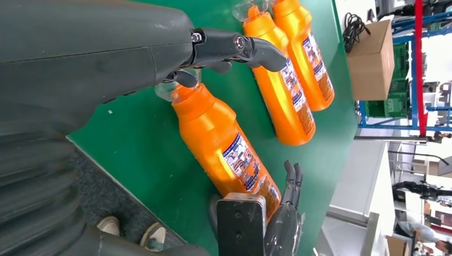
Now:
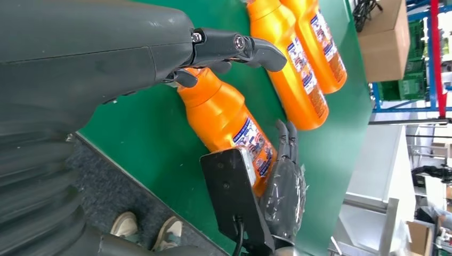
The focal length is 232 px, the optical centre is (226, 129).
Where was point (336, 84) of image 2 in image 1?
[323, 102]
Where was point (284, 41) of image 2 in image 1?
hidden
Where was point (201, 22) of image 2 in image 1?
hidden
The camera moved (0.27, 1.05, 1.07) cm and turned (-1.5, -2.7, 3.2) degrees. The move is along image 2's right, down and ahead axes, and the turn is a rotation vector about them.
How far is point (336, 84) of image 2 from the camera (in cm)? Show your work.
Same point in image 1: (323, 102)
Lens distortion: small
With the camera's turn undone = (323, 102) rotated by (1.5, 2.7, -3.2) degrees = (335, 89)
Disparity in y = 89 - 84 = 5 px, too small to triangulate
Depth ~ 46.6 cm
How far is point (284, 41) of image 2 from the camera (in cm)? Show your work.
Same point in image 1: hidden, so can't triangulate
Depth ~ 34.2 cm
